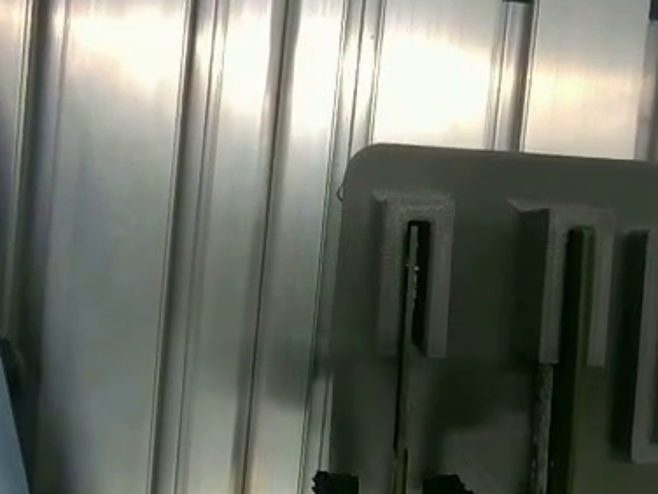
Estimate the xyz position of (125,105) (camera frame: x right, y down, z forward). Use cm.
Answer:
(-5.2, -3.6, 18.1)

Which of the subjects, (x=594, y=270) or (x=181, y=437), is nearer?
(x=594, y=270)

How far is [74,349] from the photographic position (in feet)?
0.59

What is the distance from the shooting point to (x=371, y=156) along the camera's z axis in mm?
175

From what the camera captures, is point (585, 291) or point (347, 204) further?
point (347, 204)

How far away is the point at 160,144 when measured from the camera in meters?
0.18

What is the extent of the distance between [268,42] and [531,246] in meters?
0.09

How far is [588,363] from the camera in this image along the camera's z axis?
0.494 feet

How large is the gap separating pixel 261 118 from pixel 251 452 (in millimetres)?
89

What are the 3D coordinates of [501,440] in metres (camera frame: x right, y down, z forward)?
(0.045, 0.050, 0.174)

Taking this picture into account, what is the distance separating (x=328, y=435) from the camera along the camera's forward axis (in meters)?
0.18

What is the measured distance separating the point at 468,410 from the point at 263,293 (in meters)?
0.06

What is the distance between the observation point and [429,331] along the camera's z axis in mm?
151

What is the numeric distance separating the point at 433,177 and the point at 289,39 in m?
0.05

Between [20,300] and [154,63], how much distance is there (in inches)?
2.78

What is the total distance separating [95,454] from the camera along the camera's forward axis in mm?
182

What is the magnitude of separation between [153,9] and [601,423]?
0.516 ft

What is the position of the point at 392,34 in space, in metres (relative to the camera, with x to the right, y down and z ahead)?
(0.017, -0.055, 0.181)

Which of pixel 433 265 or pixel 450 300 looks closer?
pixel 433 265

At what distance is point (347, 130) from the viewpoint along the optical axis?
0.18 m

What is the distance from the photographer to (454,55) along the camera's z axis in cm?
18.1
